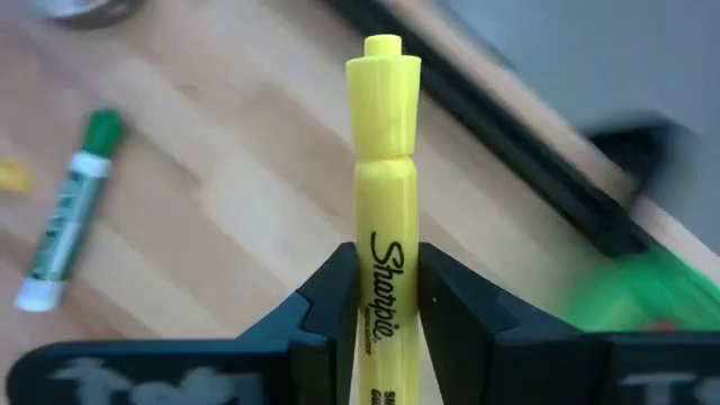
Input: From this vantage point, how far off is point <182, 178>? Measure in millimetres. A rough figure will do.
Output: 219 millimeters.
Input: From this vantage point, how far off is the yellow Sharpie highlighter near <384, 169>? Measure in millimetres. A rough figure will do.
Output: 88 millimeters.
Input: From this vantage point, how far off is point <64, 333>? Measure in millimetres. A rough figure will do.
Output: 220 millimeters.
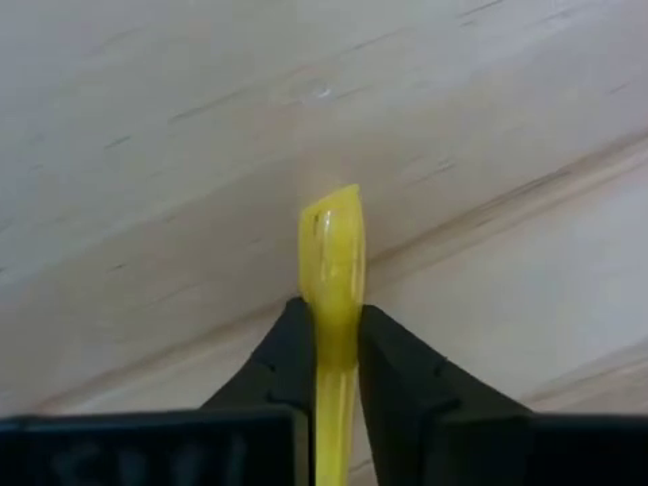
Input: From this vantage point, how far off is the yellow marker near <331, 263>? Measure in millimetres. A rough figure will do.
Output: 93 millimeters.
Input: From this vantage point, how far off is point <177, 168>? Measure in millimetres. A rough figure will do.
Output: 86 millimeters.
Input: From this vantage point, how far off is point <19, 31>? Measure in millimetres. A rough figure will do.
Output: 76 millimeters.
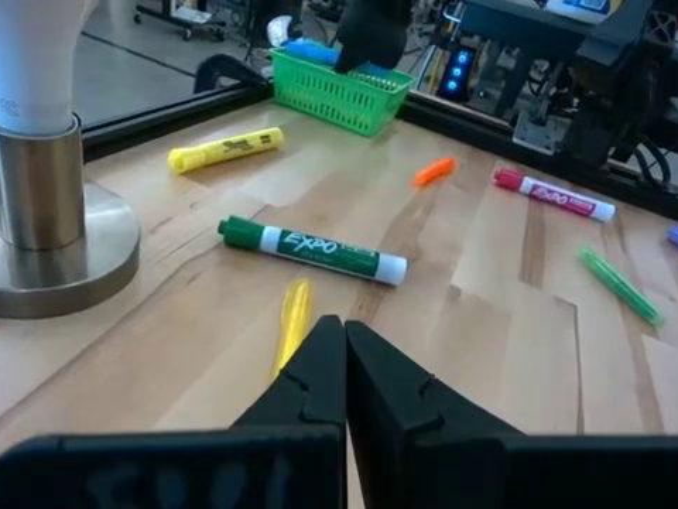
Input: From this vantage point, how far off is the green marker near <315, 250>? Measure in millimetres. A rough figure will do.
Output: 285 millimeters.
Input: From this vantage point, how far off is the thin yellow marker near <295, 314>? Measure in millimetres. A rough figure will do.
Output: 239 millimeters.
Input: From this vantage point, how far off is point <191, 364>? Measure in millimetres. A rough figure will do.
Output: 205 millimeters.
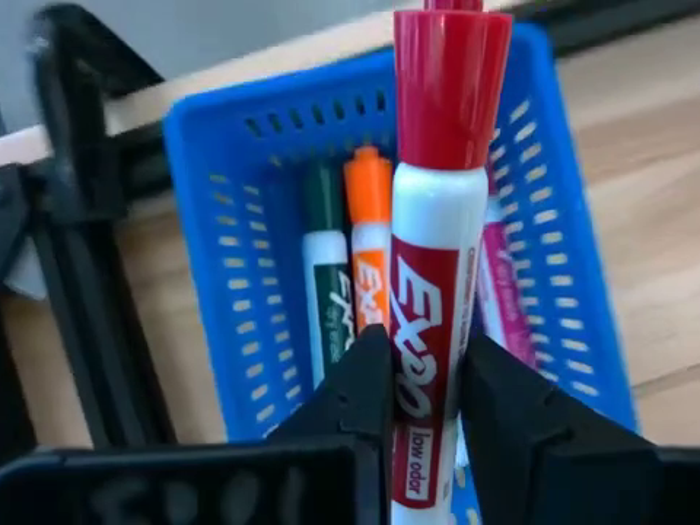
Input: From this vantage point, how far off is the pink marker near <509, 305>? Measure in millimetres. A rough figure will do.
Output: 164 millimeters.
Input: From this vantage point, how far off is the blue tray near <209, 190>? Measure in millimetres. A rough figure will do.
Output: 144 millimeters.
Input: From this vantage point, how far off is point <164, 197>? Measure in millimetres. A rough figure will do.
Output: 197 millimeters.
